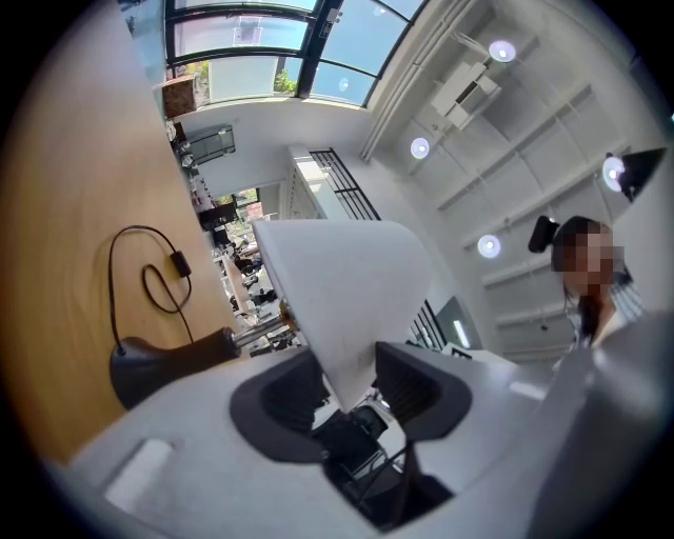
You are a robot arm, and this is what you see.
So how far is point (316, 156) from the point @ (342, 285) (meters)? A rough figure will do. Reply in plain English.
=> They're about 4.6 m apart.
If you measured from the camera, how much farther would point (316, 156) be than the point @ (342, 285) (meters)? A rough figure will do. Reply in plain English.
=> Depth difference is 3.5 m.
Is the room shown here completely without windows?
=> No, there are large windows at the top of the picture.
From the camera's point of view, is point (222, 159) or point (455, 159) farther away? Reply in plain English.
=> Point (455, 159) is the farther one.
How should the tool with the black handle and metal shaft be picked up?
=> By its handle, keeping the cord clear.
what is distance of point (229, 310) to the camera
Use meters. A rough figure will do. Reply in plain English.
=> About 0.5 m from the camera.
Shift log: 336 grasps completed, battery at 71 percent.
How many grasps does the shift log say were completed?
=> The log says 336 grasps were completed.
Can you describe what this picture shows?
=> A tilted fisheye view of a bright room shows dark gripper fingers by a white panel, a corded black-handled tool beside a wooden surface, and a person with a blurred face on the right.
